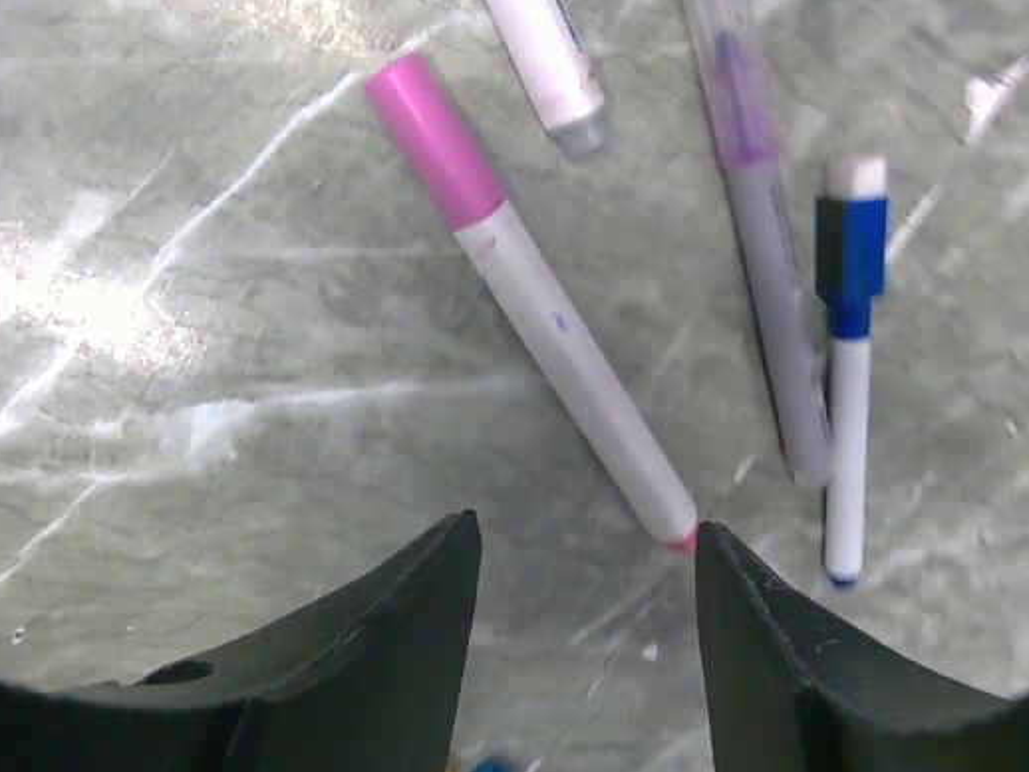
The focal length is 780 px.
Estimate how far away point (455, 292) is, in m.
0.161
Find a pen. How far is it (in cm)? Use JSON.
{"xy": [851, 211], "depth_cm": 16.9}
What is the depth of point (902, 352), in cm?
20.0
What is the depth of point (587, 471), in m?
0.185
